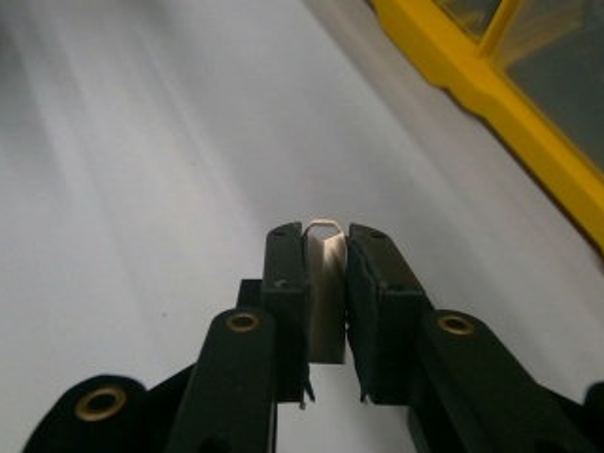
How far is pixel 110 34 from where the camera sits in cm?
23.4

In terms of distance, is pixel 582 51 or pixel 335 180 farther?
pixel 335 180

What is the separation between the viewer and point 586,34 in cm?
15.1

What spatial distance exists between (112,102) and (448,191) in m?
0.18

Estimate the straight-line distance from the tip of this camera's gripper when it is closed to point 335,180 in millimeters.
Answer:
89

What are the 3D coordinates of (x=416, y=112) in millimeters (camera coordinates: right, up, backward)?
(58, 59, -213)

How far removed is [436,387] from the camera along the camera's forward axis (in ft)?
0.20

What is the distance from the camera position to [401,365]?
0.241 feet

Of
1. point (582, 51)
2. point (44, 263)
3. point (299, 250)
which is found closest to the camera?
point (299, 250)

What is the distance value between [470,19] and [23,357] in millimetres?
248

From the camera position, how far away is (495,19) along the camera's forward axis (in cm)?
17.6

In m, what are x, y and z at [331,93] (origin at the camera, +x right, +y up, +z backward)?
(0.015, 0.070, -0.217)

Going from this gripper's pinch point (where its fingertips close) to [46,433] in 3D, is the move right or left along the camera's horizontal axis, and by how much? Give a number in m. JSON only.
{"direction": "left", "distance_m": 0.036}

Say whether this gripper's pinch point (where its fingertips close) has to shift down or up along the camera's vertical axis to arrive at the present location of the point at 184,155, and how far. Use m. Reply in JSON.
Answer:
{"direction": "up", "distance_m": 0.042}

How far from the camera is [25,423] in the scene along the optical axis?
151 mm

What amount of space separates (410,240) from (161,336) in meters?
0.11

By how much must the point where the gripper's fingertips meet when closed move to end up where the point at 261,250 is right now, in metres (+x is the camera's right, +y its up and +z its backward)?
(-0.022, -0.004, -0.069)

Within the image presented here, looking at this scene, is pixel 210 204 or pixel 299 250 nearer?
pixel 299 250

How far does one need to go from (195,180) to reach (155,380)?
0.298 ft

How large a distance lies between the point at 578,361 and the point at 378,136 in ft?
0.42

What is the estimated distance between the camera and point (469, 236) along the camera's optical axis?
0.18 metres

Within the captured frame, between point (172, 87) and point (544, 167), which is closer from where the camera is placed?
point (544, 167)

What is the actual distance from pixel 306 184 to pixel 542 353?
0.12 meters

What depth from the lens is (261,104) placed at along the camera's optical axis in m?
0.21

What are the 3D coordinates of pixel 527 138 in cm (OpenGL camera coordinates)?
(9.9, 3.9, -18.4)

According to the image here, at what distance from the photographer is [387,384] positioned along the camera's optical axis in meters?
0.07

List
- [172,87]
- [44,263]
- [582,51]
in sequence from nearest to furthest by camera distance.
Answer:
[582,51], [44,263], [172,87]
